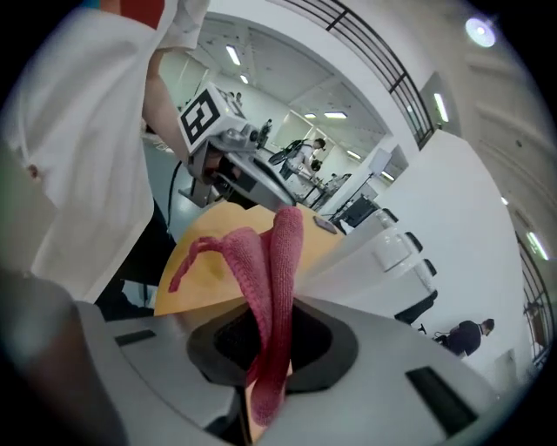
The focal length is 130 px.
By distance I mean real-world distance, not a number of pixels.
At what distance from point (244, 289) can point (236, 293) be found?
222mm

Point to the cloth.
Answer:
(279, 253)

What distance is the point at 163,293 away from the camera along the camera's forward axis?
183 millimetres

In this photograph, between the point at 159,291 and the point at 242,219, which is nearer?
the point at 159,291

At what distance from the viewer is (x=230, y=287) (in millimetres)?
262

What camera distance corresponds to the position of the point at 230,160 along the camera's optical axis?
14.4cm

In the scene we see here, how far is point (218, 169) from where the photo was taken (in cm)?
16.0

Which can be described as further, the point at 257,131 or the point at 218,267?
the point at 218,267

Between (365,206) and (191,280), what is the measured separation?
287.0 cm

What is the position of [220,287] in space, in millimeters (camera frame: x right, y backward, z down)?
(-115, -252, 125)

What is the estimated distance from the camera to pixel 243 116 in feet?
0.496

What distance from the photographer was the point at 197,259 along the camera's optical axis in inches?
10.46

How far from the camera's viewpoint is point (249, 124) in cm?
16.0

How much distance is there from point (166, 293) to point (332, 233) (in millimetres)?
743

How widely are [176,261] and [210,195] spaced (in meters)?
0.171

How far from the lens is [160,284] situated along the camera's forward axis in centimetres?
19.1

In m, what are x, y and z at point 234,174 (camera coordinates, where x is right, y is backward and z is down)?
(-0.052, -0.157, -0.067)

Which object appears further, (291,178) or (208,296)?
(291,178)
